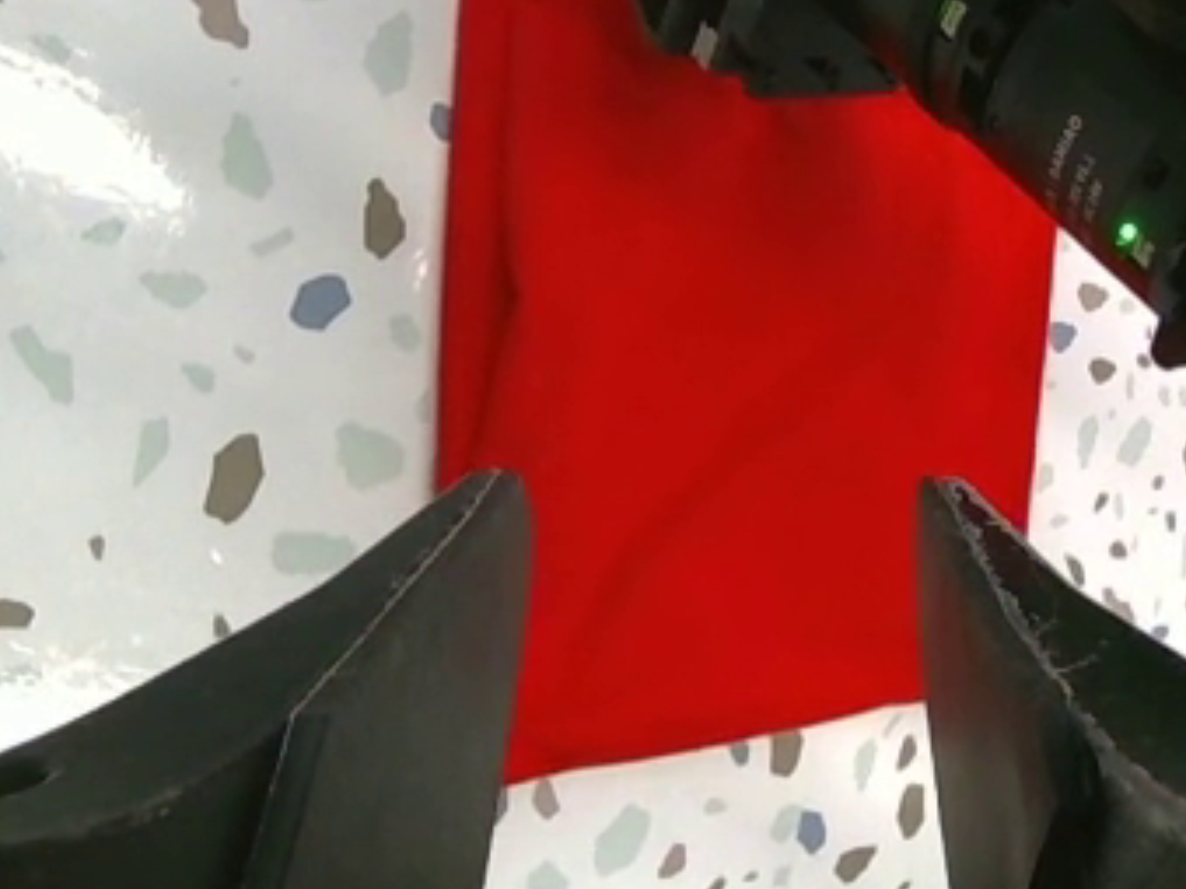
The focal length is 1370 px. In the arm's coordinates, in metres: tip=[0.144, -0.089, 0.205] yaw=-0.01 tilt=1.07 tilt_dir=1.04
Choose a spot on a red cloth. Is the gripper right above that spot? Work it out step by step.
Red cloth: pixel (736, 316)
Going straight down, the gripper lands at: (124, 418)
Offset right in the picture: about 0.170 m
Offset up in the picture: about 0.023 m
Picture right, in the arm's axes = (cos(yaw), sin(yaw)) = (cos(-0.01), sin(-0.01)) = (1.000, -0.010)
Picture up, in the arm's axes = (-sin(yaw), cos(yaw)) = (0.010, 1.000)
Move = offset right * picture right + offset up * picture up = 0.170 * (1.000, -0.010) + 0.023 * (0.010, 1.000) = (0.170, 0.021) m
Target = tip + move = (0.144, -0.089) + (0.170, 0.021) = (0.314, -0.068) m
Length of the move = sqrt(0.170^2 + 0.021^2) = 0.171 m
Lined up (within 0.02 m)? 0.171 >= 0.02, so no
